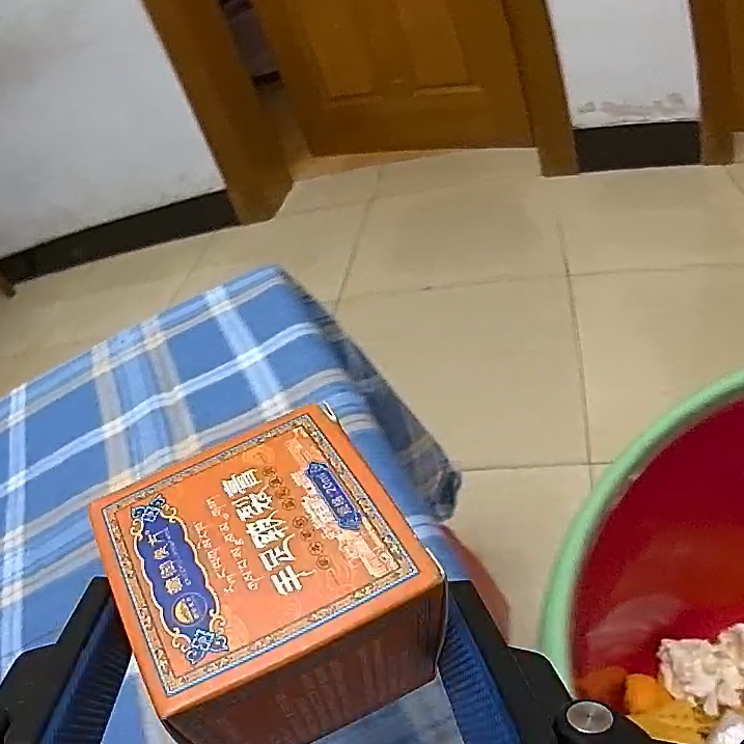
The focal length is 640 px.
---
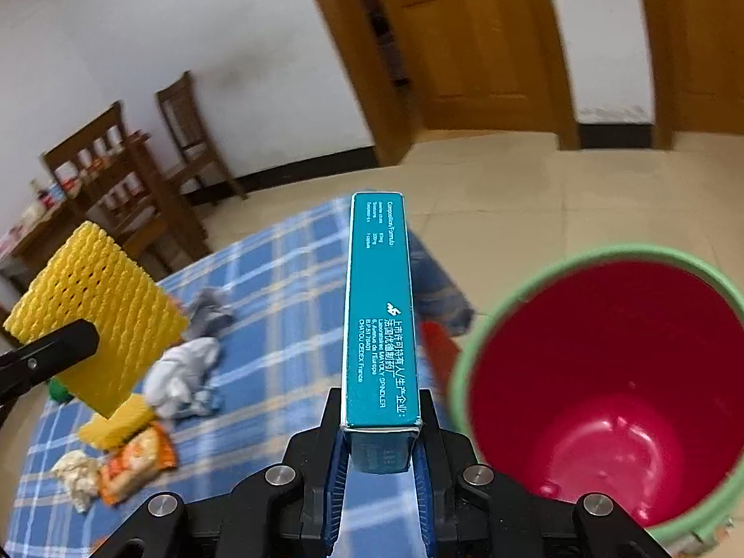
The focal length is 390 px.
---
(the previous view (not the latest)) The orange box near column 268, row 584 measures 4.7 centimeters across.
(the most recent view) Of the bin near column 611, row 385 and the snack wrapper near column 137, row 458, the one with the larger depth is the bin.
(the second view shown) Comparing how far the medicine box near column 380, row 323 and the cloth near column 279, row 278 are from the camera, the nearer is the medicine box.
